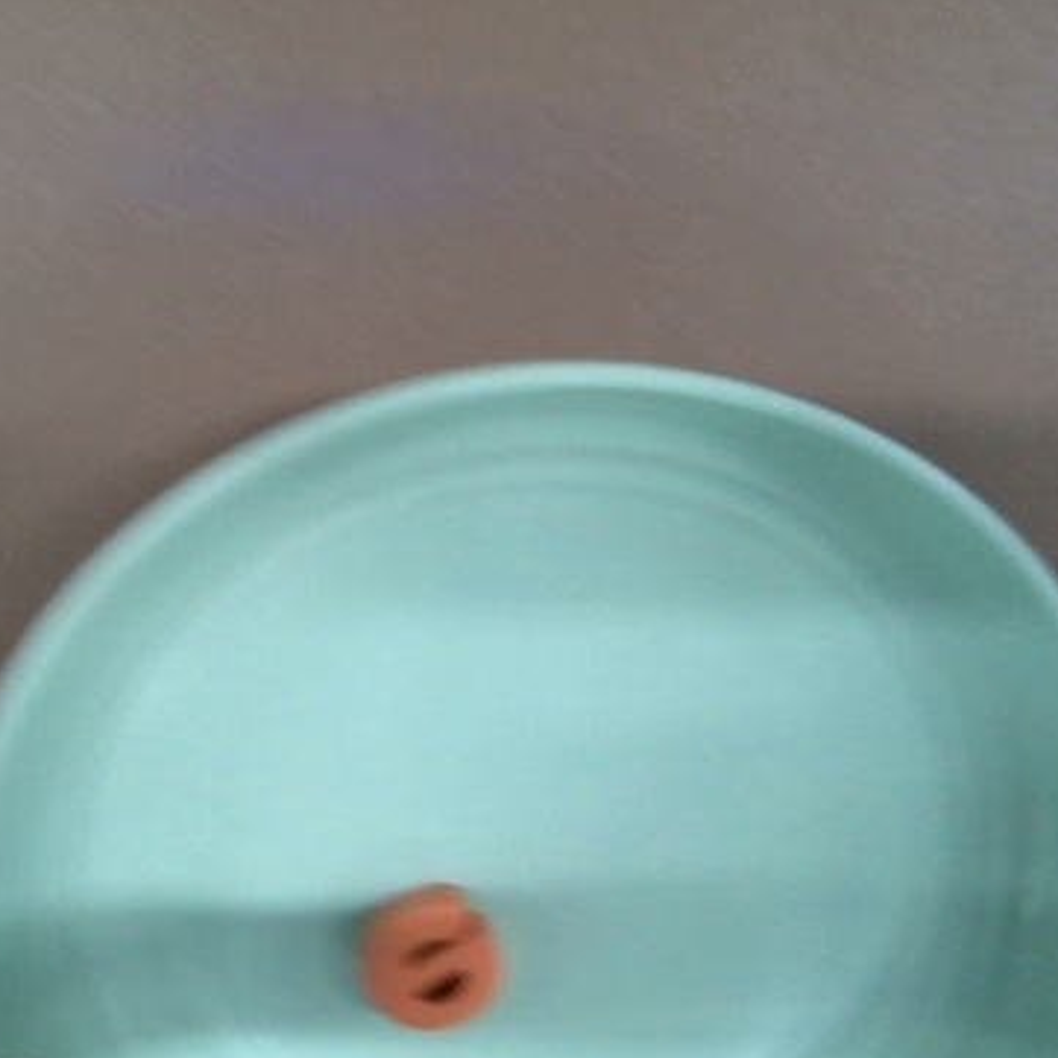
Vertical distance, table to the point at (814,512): 1.6 centimeters
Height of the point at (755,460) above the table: 1.8 centimeters
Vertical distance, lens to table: 18.7 centimeters
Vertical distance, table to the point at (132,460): 0.0 centimeters
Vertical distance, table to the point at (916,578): 1.7 centimeters
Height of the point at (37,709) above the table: 2.2 centimeters
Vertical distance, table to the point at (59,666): 2.2 centimeters
